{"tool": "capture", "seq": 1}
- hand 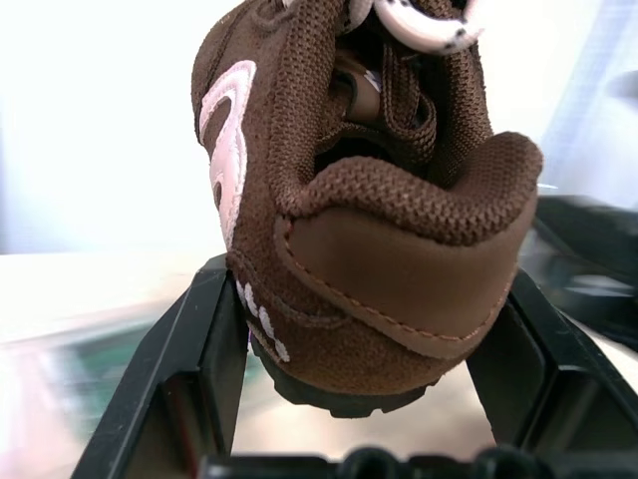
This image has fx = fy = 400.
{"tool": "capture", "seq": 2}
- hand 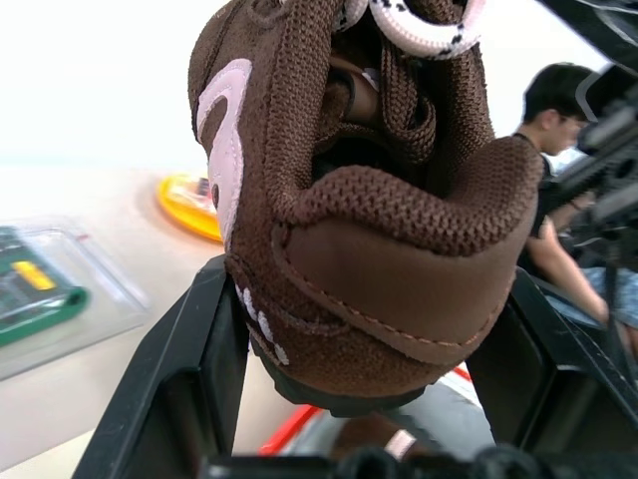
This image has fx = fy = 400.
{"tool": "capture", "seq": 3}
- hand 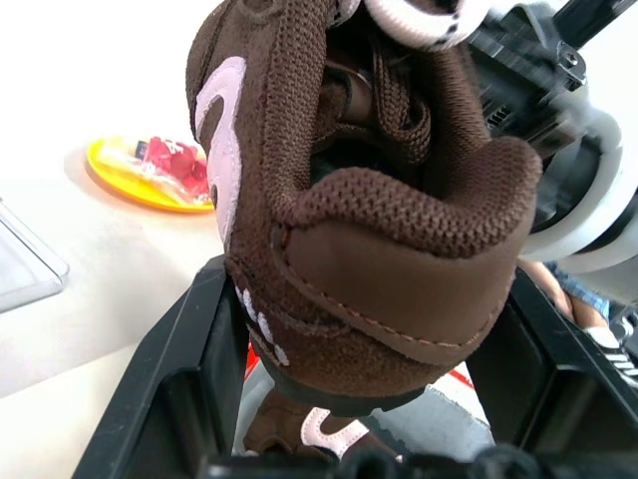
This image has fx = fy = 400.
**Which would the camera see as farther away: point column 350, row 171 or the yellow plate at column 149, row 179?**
The yellow plate at column 149, row 179

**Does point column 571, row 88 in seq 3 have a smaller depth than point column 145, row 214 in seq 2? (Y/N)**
Y

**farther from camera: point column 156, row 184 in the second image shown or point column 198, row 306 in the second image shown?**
Point column 156, row 184 in the second image shown

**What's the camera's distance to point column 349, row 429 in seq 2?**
25.5 centimetres

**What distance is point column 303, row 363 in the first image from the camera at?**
6.9 centimetres

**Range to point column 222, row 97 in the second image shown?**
8.2 centimetres

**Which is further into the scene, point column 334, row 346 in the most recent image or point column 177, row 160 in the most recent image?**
Point column 177, row 160 in the most recent image

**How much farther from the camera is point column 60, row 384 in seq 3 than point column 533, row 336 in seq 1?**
17.9 centimetres

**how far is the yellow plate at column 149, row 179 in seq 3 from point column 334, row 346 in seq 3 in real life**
46.4 centimetres

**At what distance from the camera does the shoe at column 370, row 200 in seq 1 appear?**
5.3 centimetres

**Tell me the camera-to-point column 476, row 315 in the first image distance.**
6.2 centimetres

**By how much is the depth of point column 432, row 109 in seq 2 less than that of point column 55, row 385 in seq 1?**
22.5 centimetres

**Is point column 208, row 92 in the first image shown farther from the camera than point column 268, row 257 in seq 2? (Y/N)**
Y

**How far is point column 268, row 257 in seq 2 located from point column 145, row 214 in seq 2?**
46.8 centimetres

